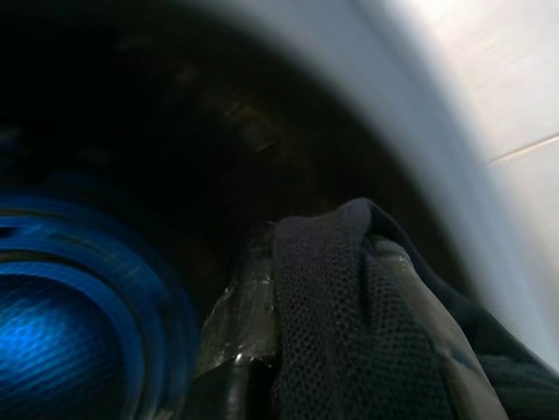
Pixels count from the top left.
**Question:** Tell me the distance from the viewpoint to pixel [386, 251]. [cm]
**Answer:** 7.1 cm.

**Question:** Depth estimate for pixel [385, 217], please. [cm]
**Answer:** 8.4 cm.

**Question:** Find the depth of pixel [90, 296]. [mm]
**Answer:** 539 mm.

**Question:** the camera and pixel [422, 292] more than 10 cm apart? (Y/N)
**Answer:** N.

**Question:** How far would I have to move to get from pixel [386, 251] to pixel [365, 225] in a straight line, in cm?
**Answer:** 0.8 cm.

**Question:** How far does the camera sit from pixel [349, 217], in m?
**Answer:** 0.070 m.

